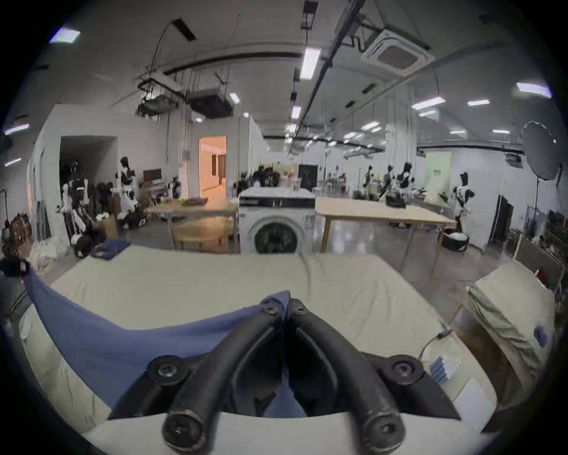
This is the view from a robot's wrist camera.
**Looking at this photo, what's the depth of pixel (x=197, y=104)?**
3.73m.

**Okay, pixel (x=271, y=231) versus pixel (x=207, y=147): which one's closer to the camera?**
Pixel (x=271, y=231).

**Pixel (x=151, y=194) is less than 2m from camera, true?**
No.

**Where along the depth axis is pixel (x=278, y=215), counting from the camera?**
1.25m.

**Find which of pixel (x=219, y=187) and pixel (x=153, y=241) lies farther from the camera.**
Pixel (x=219, y=187).

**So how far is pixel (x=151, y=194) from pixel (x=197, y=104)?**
3.00m.

